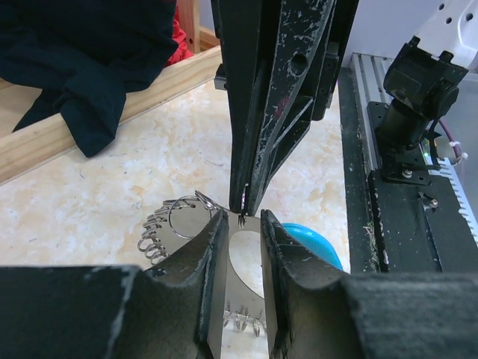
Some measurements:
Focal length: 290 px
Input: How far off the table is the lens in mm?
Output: Approx. 304 mm
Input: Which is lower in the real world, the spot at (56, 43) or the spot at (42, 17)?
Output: The spot at (56, 43)
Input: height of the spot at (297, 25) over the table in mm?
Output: Approx. 259 mm
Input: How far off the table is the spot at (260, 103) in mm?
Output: Approx. 225 mm
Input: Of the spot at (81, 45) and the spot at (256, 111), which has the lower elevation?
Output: The spot at (81, 45)
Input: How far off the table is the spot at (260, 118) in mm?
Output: Approx. 219 mm
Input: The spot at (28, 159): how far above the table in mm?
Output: Approx. 18 mm
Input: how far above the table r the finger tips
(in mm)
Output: Approx. 180 mm
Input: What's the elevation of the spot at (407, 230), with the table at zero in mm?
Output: Approx. 0 mm
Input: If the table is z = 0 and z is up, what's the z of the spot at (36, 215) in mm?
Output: Approx. 0 mm
